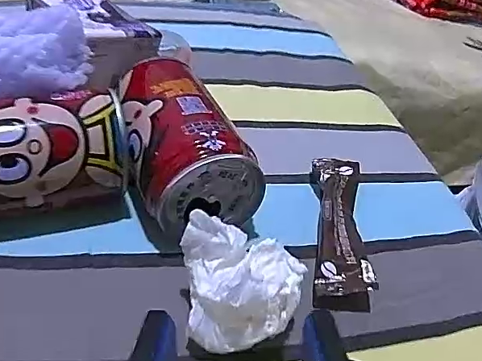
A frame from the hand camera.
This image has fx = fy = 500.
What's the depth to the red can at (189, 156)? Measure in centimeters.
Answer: The red can at (189, 156) has a depth from the camera of 19.0 centimeters.
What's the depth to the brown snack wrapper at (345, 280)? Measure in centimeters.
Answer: The brown snack wrapper at (345, 280) has a depth from the camera of 20.5 centimeters.
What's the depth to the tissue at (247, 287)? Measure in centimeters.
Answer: The tissue at (247, 287) has a depth from the camera of 16.4 centimeters.
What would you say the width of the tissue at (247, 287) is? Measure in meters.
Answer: To fit around the tissue at (247, 287), the fingers should spread 0.038 meters.
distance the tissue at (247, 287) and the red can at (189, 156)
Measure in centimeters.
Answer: From the tissue at (247, 287) to the red can at (189, 156) it is 5.7 centimeters.
